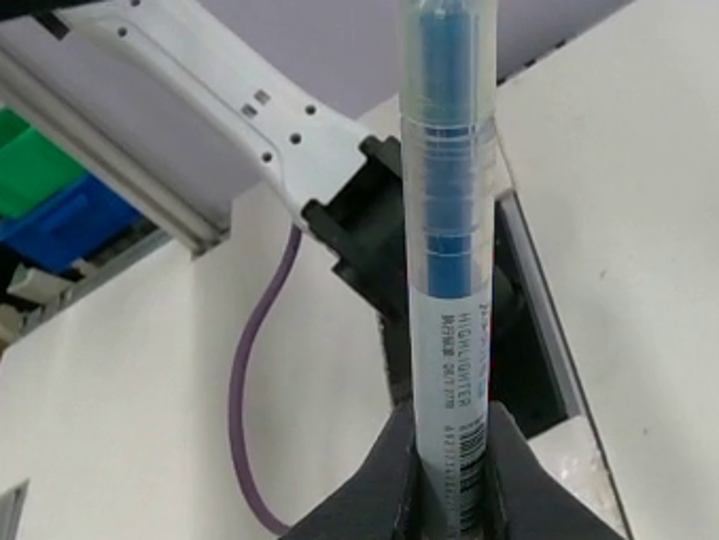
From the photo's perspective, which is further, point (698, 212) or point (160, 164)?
point (160, 164)

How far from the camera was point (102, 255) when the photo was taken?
1106 millimetres

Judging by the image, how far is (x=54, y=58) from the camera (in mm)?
696

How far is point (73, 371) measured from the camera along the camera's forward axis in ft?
2.75

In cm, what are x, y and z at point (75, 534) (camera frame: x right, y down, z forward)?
(-22.5, 21.2, 68.8)

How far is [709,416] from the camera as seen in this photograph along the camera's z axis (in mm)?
409

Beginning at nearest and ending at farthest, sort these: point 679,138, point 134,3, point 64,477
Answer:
point 134,3, point 679,138, point 64,477

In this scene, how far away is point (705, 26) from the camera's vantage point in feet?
1.90

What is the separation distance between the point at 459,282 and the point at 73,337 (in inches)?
33.33

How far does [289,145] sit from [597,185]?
22.1 cm

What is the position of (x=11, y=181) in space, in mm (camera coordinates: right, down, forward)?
(-407, -104, 1042)

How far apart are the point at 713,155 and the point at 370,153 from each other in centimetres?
22.5

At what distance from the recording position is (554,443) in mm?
452

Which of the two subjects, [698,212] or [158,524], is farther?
[158,524]

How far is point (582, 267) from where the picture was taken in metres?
0.52

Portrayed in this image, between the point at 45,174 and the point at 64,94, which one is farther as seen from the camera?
the point at 45,174

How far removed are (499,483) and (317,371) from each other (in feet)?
1.70

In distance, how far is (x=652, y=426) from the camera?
1.398 ft

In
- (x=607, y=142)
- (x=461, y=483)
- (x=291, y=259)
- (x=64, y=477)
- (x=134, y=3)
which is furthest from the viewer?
(x=64, y=477)

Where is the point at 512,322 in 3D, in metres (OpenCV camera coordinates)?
(0.096, 0.033, 0.514)

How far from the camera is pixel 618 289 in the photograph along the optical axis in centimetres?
49.4

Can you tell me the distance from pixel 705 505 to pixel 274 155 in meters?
0.28

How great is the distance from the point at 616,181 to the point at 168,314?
433mm
